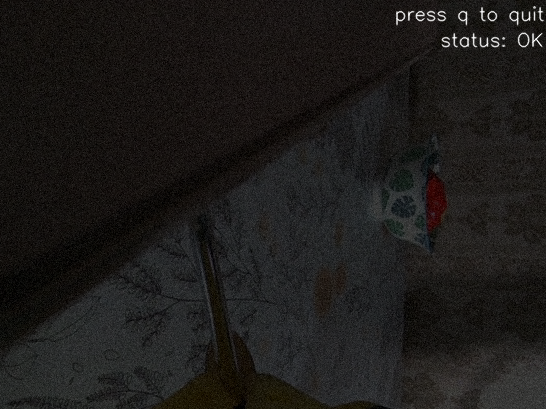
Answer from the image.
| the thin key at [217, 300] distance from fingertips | 27 millimetres. |
